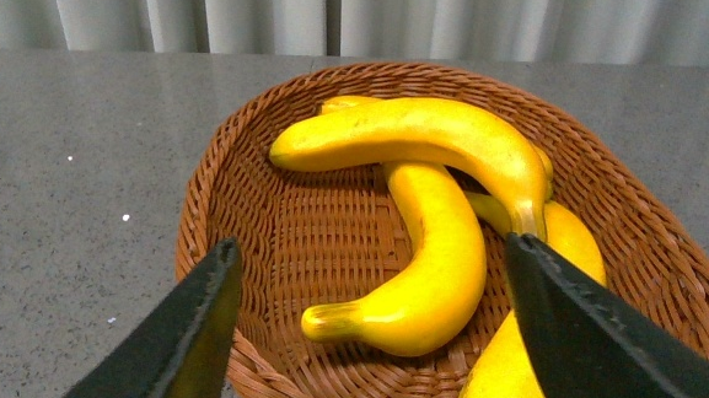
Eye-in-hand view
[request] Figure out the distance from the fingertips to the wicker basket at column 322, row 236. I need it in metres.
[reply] 0.228 m, roughly.
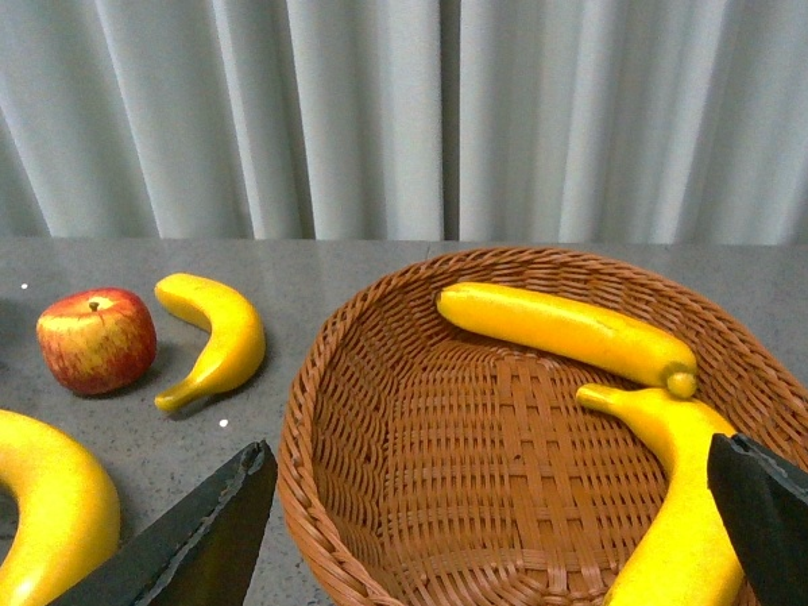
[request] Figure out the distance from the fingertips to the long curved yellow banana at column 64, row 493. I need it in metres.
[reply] 0.246 m, roughly.
